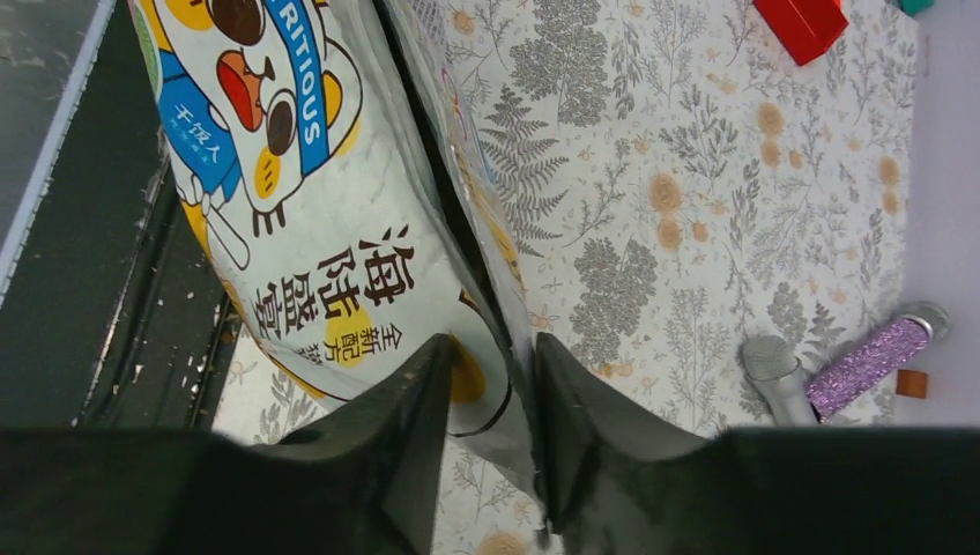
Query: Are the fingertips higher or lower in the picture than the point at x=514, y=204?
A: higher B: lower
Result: B
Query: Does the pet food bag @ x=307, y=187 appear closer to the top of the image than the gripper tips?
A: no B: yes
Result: B
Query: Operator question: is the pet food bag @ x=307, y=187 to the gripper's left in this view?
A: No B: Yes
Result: B
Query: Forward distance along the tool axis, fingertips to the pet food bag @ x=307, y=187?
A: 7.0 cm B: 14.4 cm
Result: A
